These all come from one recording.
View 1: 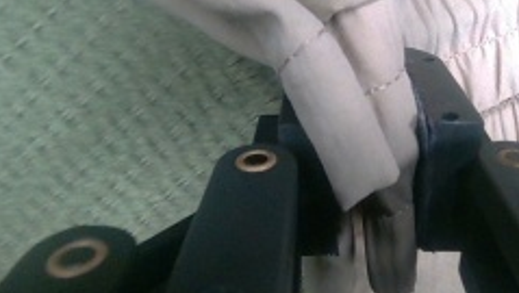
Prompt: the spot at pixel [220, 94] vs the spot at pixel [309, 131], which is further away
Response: The spot at pixel [220, 94]

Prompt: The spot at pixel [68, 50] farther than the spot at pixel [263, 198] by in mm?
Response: 225 mm

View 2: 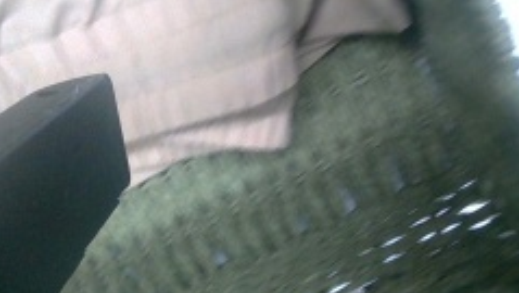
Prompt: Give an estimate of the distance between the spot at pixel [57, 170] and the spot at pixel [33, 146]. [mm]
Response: 6 mm

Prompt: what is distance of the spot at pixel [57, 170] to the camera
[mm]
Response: 75 mm

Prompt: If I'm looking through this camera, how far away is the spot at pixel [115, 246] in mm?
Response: 252 mm

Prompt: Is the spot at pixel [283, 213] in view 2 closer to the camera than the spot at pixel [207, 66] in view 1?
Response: Yes

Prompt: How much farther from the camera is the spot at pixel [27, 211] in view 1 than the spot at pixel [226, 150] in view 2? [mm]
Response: 91 mm

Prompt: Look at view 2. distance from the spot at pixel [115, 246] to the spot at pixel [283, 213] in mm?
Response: 85 mm

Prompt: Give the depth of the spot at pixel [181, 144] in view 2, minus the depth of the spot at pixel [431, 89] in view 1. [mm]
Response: 134 mm

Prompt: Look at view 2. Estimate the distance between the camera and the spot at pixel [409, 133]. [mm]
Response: 220 mm

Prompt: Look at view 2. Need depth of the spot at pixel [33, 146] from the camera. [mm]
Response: 70 mm

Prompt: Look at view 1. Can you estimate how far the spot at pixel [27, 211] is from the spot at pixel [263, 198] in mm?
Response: 289 mm

